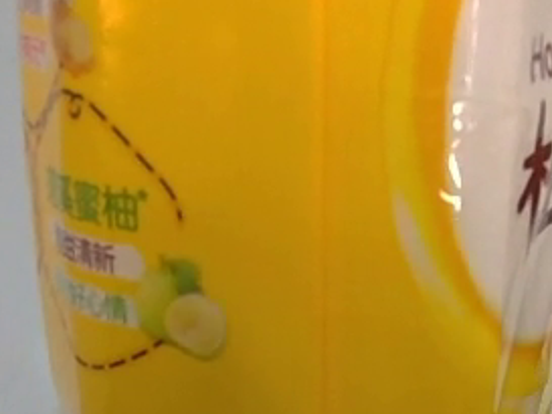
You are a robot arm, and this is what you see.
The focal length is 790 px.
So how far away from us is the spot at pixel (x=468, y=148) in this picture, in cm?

about 6.8 centimetres

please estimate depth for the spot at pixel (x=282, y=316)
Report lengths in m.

about 0.069 metres

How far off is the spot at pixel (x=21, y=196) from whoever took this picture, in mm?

about 399 millimetres

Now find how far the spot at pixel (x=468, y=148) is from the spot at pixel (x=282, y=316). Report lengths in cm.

about 2.2 centimetres

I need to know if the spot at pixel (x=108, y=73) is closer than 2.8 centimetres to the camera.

no

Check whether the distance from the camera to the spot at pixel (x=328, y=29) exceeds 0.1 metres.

no

